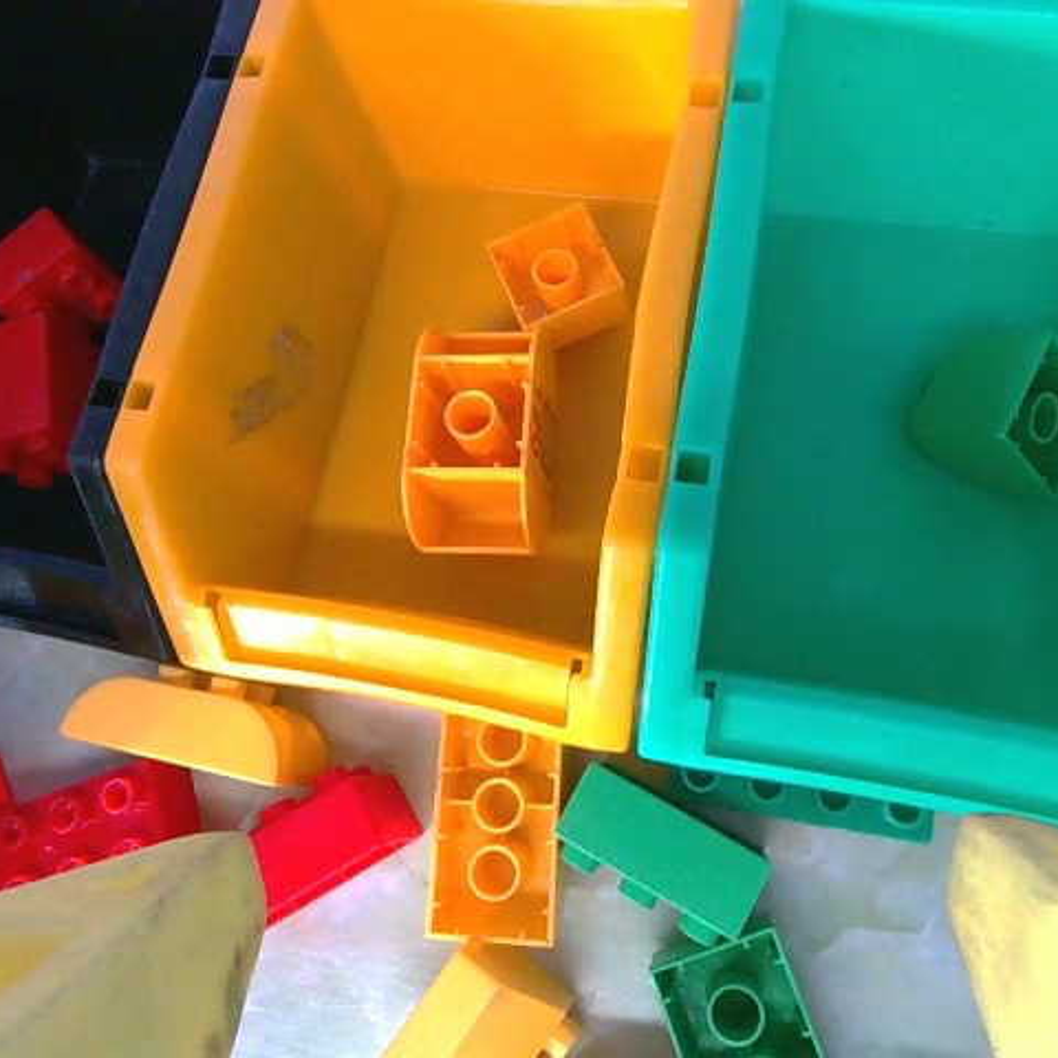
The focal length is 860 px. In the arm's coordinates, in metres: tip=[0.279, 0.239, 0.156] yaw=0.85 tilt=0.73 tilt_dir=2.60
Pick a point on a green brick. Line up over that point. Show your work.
Green brick: at (673, 858)
Where the gripper would land: (678, 819)
Offset right in the image ≈ -0.002 m
Offset up in the image ≈ -0.008 m
Image right, in the arm's axes = (cos(yaw), sin(yaw)) = (cos(0.85), sin(0.85)) = (0.660, 0.751)
Image up, in the arm's axes = (-sin(yaw), cos(yaw)) = (-0.751, 0.660)
Move = offset right · image right + offset up · image up = -0.002 · (0.660, 0.751) + (-0.008) · (-0.751, 0.660) = (0.005, -0.007) m
Target = tip + move = (0.279, 0.239) + (0.005, -0.007) = (0.284, 0.232) m
Length of the move = √(0.005² + (-0.007)²) = 0.009 m
Lined up to begin with (within 0.02 m)? 0.009 < 0.02, so yes
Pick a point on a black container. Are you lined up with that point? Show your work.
Black container: at (76, 109)
Where the gripper would land: (678, 819)
Offset right in the image ≈ -0.187 m
Offset up in the image ≈ 0.225 m
Image right, in the arm's axes = (cos(yaw), sin(yaw)) = (cos(0.85), sin(0.85)) = (0.660, 0.751)
Image up, in the arm's axes = (-sin(yaw), cos(yaw)) = (-0.751, 0.660)
Move = offset right · image right + offset up · image up = -0.187 · (0.660, 0.751) + 0.225 · (-0.751, 0.660) = (-0.292, 0.008) m
Target = tip + move = (0.279, 0.239) + (-0.292, 0.008) = (-0.013, 0.247) m
Length of the move = √((-0.292)² + 0.008²) = 0.292 m
Lined up (within 0.02 m)? 0.292 ≥ 0.02, so no
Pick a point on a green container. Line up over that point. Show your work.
Green container: at (882, 627)
Where the gripper would land: (678, 819)
Offset right in the image ≈ 0.056 m
Offset up in the image ≈ 0.047 m
Image right, in the arm's axes = (cos(yaw), sin(yaw)) = (cos(0.85), sin(0.85)) = (0.660, 0.751)
Image up, in the arm's axes = (-sin(yaw), cos(yaw)) = (-0.751, 0.660)
Move = offset right · image right + offset up · image up = 0.056 · (0.660, 0.751) + 0.047 · (-0.751, 0.660) = (0.002, 0.073) m
Target = tip + move = (0.279, 0.239) + (0.002, 0.073) = (0.281, 0.312) m
Length of the move = √(0.002² + 0.073²) = 0.073 m
Lined up to begin with (within 0.02 m)? 0.073 ≥ 0.02, so no
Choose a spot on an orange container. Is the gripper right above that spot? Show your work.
Orange container: at (397, 133)
Where the gripper would land: (678, 819)
Offset right in the image ≈ -0.074 m
Offset up in the image ≈ 0.200 m
Image right, in the arm's axes = (cos(yaw), sin(yaw)) = (cos(0.85), sin(0.85)) = (0.660, 0.751)
Image up, in the arm's axes = (-sin(yaw), cos(yaw)) = (-0.751, 0.660)
Move = offset right · image right + offset up · image up = -0.074 · (0.660, 0.751) + 0.200 · (-0.751, 0.660) = (-0.199, 0.076) m
Target = tip + move = (0.279, 0.239) + (-0.199, 0.076) = (0.080, 0.315) m
Length of the move = √((-0.199)² + 0.076²) = 0.213 m
Lined up (within 0.02 m)? 0.213 ≥ 0.02, so no
